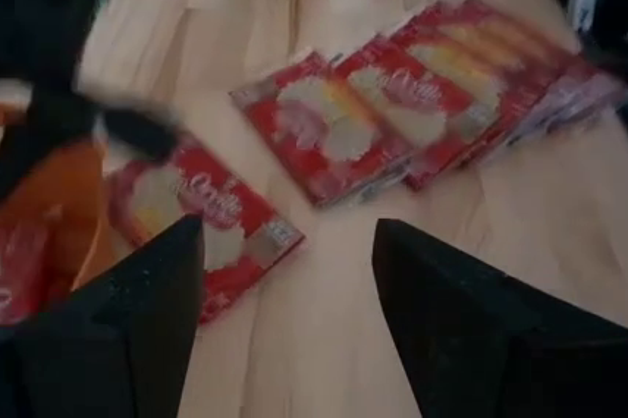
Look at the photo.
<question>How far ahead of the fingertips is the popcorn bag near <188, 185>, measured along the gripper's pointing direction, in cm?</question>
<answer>28 centimeters</answer>
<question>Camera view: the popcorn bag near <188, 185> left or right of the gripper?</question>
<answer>left</answer>
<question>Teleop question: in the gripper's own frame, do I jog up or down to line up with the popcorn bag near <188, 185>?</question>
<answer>down</answer>
